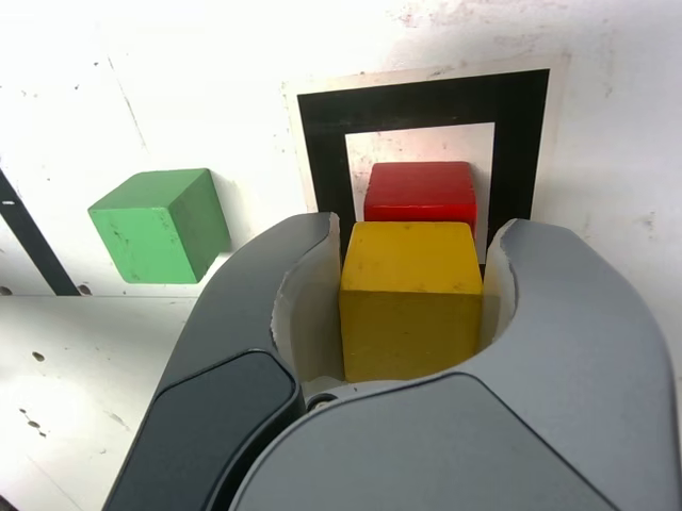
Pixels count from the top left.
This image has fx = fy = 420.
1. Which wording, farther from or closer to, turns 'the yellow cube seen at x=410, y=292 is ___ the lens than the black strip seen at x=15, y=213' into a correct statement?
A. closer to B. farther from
A
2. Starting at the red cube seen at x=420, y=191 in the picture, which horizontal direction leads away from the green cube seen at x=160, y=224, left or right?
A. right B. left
A
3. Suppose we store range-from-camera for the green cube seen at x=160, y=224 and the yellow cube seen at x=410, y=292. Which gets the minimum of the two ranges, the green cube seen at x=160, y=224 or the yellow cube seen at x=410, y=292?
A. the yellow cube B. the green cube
A
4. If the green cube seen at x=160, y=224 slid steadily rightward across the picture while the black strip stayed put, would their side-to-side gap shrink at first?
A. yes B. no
B
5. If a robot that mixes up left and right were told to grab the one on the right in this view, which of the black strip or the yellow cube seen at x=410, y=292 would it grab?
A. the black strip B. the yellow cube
A
